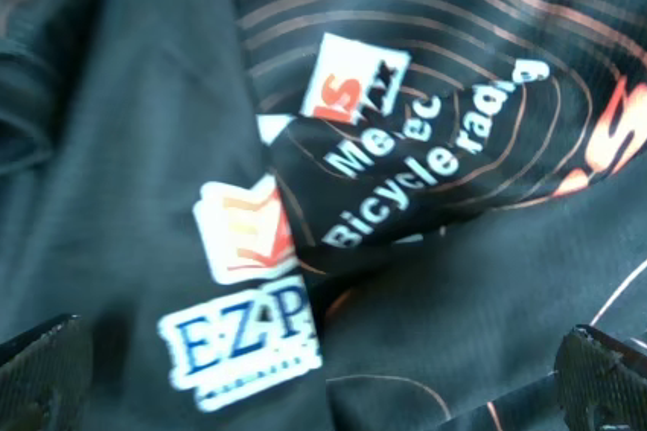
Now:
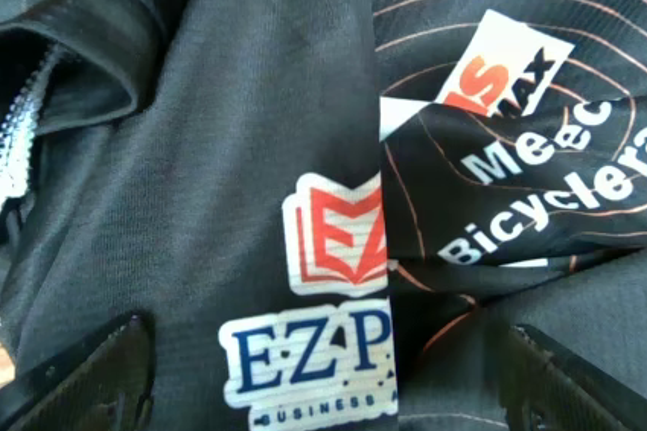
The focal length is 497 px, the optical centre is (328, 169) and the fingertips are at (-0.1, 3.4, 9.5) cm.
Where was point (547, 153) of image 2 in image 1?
[388, 144]
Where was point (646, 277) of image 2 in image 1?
[487, 235]
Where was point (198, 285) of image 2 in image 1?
[136, 289]
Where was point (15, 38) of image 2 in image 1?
out of view
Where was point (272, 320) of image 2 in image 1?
[204, 309]
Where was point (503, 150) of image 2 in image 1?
[354, 147]
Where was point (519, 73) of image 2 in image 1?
[370, 83]
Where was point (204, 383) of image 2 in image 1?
[152, 373]
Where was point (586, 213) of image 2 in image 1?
[431, 189]
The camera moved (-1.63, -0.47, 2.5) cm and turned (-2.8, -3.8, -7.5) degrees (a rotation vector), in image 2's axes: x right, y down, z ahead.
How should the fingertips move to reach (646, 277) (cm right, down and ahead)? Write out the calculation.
In image 1: (487, 235)
Lens distortion: small
With the camera's turn undone = (487, 235) rotated by (2.8, 3.8, 7.5) degrees = (514, 234)
Parallax in x = 514 - 646 = -132 px
Pixels from centre = 514 - 328 = 186 px
Depth = (focal length × move right - pixels from centre × move ahead) / parallax = (497 × (-1.63) - 186 × 2.5) / (-132) = (-810.11 - 465) / (-132) = -1275.11 / (-132) = 9.7 cm
Right of the camera = (x - centre x) × depth / focal length = (646 - 328) × 9.7 / 497 = 6.2 cm
Down from the camera = (y - centre y) × depth / focal length = (277 - 169) × 9.7 / 497 = 2.1 cm
Offset = (right, down, depth) - fingertips = (6.2, 2.1, 9.7) - (-0.1, 3.4, 9.5) = (6.3, -1.3, 0.2) cm
Between the fingers? no
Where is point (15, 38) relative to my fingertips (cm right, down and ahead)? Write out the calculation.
In image 1: out of view, so can't triangulate
Depth by eye ≈ 9.1 cm
Right of the camera = (x - centre x) × depth / focal length = (15 - 328) × 9.1 / 497 = -5.7 cm
Down from the camera = (y - centre y) × depth / focal length = (38 - 169) × 9.1 / 497 = -2.4 cm
Offset = (right, down, depth) - fingertips = (-5.7, -2.4, 9.1) - (-0.1, 3.4, 9.5) = (-5.6, -5.8, -0.4) cm
Between the fingers? no
